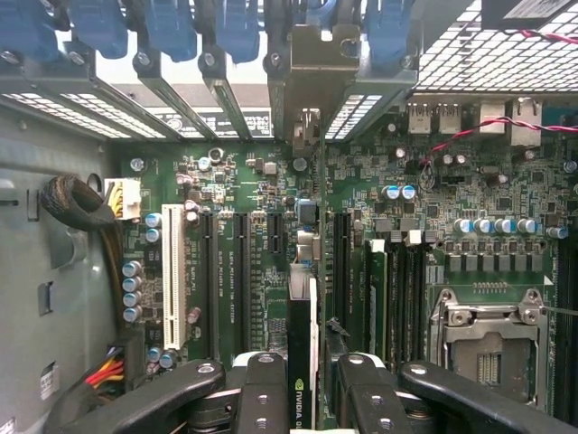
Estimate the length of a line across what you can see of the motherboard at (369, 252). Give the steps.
True size ≈ 27.3 cm
Edge pixels: (126, 230), (557, 270)
Size in the image = √((557 - 126)² + (270 - 230)²) = 433 px
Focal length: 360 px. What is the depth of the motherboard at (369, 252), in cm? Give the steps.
Distance from the camera = focal length × true size / size in the image = 360 × 27.3 / 433 = 22.7 cm
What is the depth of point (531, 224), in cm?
21.7
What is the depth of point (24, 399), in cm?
14.8
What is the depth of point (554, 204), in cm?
22.2
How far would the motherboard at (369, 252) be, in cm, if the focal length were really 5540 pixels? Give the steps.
Distance from the camera = focal length × true size / size in the image = 5540 × 27.3 / 433 = 349.3 cm
